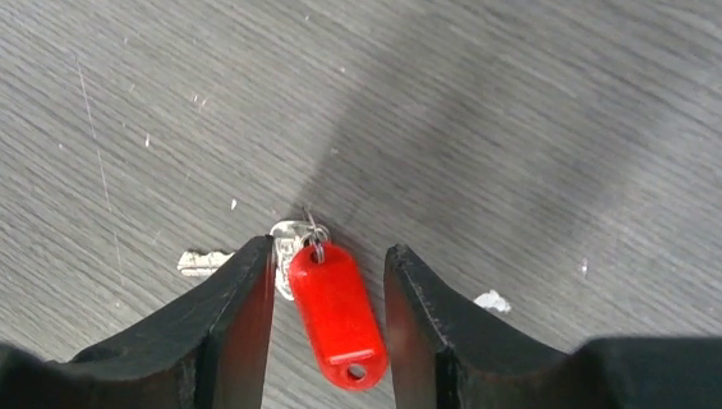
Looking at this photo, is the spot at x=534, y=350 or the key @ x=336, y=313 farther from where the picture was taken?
The key @ x=336, y=313
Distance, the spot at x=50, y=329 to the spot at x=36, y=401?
186 millimetres
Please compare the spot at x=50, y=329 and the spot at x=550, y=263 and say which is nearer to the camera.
The spot at x=550, y=263
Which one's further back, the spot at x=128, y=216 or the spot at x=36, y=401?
The spot at x=128, y=216
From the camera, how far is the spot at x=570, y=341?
161 millimetres
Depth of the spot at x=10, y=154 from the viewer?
184 millimetres
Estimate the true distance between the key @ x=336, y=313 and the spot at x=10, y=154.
125 millimetres
